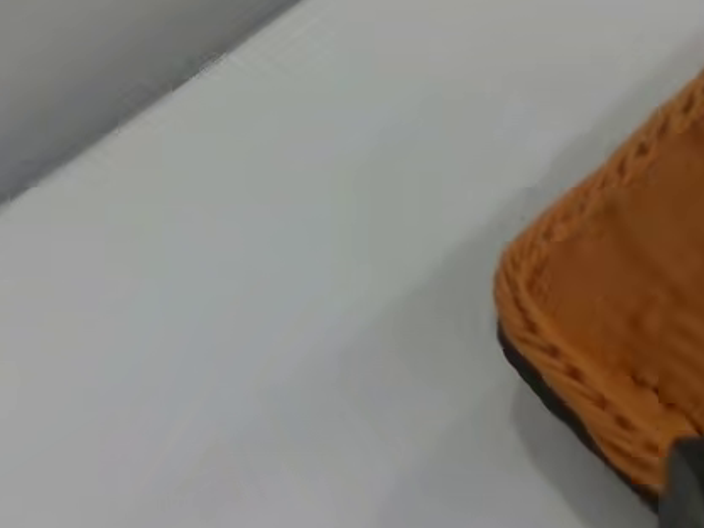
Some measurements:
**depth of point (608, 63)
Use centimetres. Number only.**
63.8

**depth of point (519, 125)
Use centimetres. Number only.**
63.3

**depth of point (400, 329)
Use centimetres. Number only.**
58.5

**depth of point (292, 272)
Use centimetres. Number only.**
62.6

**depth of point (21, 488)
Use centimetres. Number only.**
59.9

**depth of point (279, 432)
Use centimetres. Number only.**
57.3

